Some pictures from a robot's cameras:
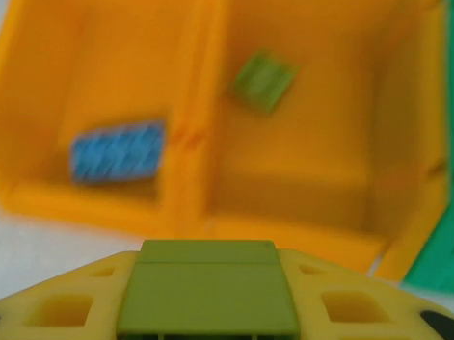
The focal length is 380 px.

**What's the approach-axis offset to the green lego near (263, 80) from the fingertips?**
~17 centimetres

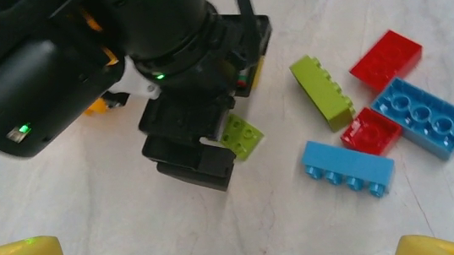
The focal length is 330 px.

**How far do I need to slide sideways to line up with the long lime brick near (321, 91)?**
right 8 centimetres

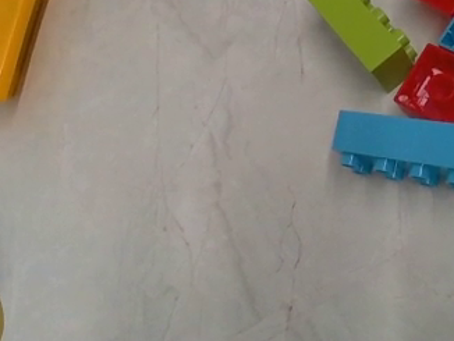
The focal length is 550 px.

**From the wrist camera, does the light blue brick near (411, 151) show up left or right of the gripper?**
right

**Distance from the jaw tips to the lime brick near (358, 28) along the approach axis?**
~18 centimetres

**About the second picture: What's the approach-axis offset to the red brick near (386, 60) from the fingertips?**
~19 centimetres

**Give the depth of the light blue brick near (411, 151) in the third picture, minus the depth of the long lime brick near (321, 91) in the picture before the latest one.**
-4 centimetres

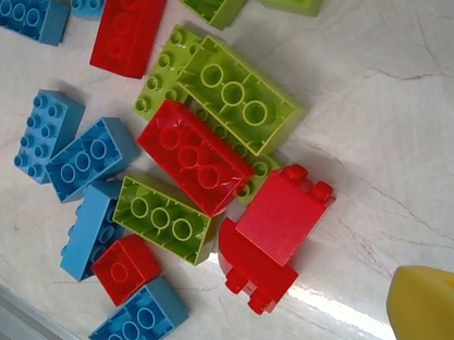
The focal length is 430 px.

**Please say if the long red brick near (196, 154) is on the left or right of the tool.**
right

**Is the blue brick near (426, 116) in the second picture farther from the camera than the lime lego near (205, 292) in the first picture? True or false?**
true

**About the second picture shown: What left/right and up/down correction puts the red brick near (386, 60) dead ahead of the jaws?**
right 13 centimetres / up 1 centimetre

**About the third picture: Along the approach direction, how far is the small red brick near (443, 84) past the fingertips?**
~15 centimetres

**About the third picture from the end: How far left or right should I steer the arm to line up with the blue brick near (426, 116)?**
right 15 centimetres

